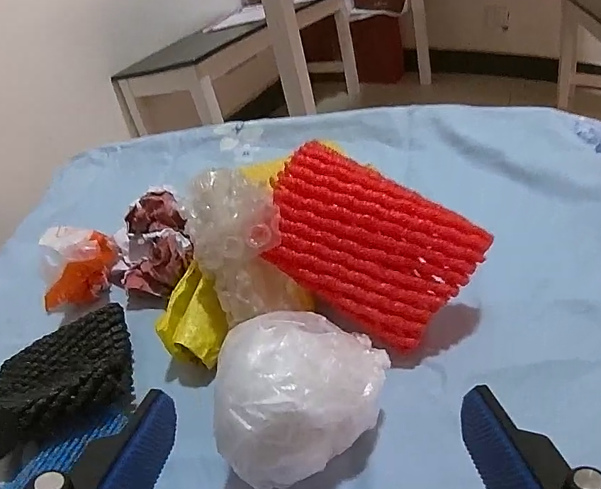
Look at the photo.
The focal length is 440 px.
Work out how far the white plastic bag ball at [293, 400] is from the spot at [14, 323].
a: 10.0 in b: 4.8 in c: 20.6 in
a: 10.0 in

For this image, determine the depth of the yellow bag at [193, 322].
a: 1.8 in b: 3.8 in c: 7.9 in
c: 7.9 in

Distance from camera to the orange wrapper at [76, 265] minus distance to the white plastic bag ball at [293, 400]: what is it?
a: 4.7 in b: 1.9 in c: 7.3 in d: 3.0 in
a: 4.7 in

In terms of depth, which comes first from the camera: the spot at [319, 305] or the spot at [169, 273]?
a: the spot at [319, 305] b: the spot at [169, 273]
a: the spot at [319, 305]

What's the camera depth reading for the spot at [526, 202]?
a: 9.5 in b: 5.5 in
a: 9.5 in

